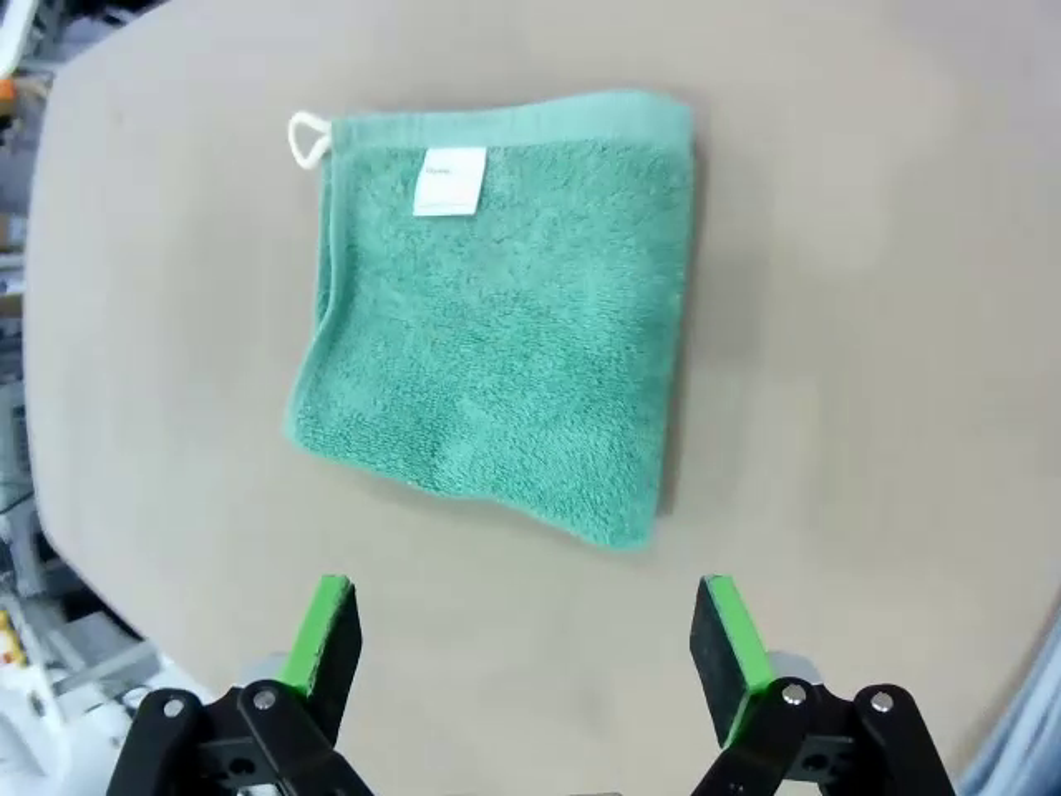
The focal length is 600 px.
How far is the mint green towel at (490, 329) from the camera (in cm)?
25.4
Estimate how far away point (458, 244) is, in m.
0.250
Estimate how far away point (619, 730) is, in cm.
26.8
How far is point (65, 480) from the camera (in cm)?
53.7
